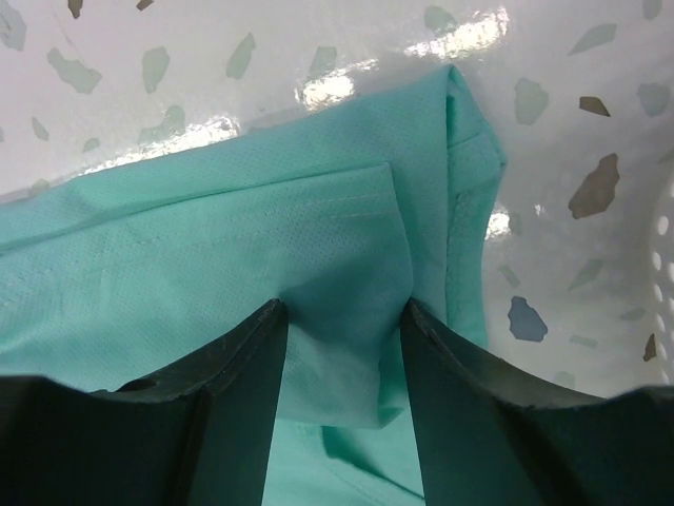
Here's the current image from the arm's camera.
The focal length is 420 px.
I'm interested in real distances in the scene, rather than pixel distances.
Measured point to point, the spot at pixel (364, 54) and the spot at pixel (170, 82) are 3 inches apart.
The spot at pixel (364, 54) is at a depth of 5 inches.
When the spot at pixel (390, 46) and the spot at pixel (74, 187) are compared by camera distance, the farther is the spot at pixel (74, 187).
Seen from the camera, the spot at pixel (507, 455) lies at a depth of 2 inches.
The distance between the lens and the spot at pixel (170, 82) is 6 inches.
